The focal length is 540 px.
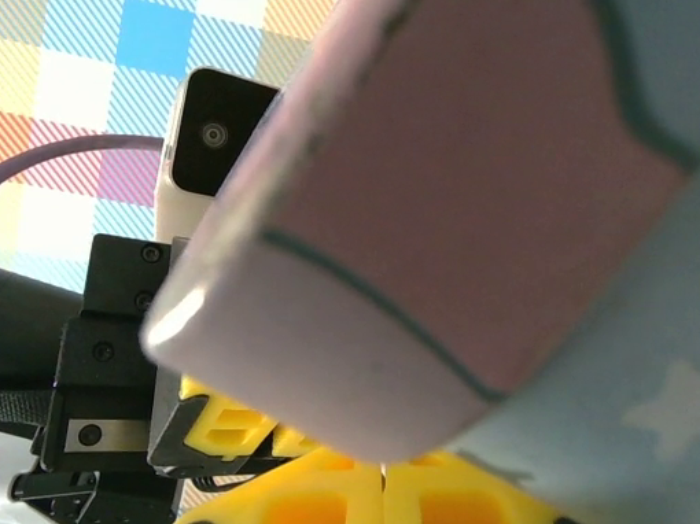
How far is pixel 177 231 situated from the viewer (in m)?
0.18

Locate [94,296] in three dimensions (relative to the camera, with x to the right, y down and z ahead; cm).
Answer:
(-7.4, 1.0, 15.8)

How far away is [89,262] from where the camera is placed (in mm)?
160

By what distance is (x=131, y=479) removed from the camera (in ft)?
0.83

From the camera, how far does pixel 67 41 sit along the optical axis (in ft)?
2.26

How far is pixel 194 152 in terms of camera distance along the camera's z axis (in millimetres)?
175

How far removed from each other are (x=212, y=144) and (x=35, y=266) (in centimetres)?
65.6

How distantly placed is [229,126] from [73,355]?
0.08m

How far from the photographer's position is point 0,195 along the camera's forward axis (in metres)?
0.70

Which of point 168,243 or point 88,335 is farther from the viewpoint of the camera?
point 168,243

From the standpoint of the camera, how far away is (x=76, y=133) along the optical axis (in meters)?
0.71

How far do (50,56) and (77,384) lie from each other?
0.68m

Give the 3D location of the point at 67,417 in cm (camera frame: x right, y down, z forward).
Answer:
(-7.9, 4.4, 15.3)

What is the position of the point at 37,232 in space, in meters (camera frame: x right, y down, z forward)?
(-0.404, -0.038, 0.713)

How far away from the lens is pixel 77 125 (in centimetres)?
70.6

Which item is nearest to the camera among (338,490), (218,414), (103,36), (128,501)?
(338,490)

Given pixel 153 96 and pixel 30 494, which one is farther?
pixel 153 96

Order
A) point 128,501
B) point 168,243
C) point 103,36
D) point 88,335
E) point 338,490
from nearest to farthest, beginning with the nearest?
1. point 338,490
2. point 88,335
3. point 168,243
4. point 128,501
5. point 103,36

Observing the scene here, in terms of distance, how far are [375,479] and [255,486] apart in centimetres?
1.6

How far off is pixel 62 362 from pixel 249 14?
0.67 meters

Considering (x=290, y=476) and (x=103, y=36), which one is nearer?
(x=290, y=476)

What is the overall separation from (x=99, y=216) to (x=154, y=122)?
143 mm

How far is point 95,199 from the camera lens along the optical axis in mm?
719
